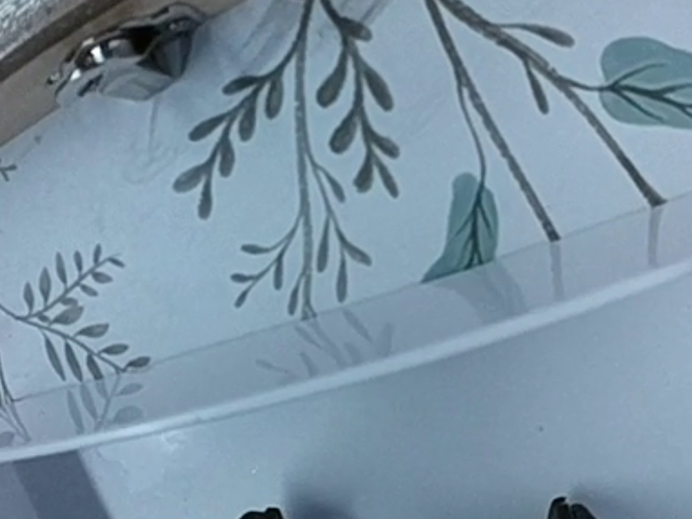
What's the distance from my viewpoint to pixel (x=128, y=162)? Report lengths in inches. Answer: 3.9 in
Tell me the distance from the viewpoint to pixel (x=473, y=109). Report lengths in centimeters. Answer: 9.1 cm
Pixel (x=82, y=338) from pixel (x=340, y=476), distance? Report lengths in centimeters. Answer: 5.2 cm
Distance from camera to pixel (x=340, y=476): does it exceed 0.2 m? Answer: nope
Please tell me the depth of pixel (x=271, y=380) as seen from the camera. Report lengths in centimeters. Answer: 7.6 cm
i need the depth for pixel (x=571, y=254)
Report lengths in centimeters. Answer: 8.3 cm
